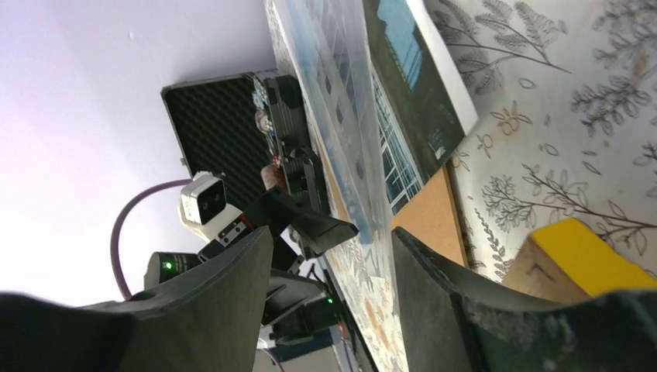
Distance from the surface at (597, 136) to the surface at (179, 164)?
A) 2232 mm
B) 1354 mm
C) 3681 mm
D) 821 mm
D) 821 mm
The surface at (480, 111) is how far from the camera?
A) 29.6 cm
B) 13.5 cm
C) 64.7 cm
B) 13.5 cm
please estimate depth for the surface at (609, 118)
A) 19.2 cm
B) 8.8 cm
B) 8.8 cm
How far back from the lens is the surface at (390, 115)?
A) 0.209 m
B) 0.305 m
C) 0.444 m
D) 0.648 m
A) 0.209 m
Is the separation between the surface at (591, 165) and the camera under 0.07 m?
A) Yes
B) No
B) No
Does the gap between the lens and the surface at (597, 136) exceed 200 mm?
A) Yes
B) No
B) No
